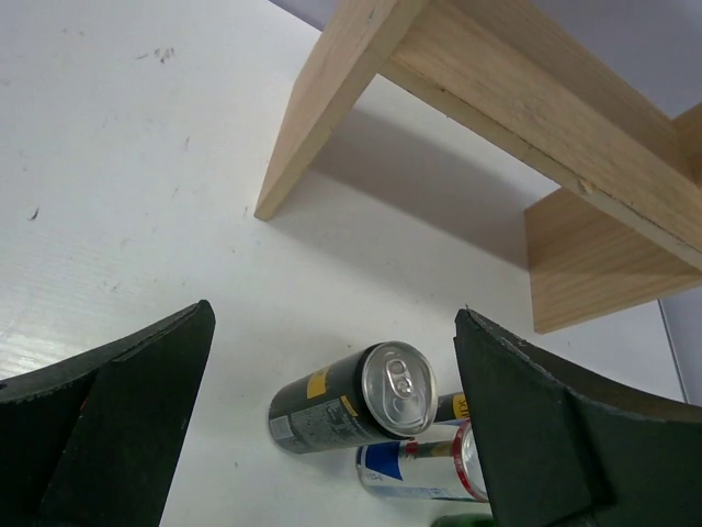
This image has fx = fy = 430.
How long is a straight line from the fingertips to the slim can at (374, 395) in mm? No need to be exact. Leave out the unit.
104
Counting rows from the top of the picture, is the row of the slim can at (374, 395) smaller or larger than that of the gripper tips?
larger
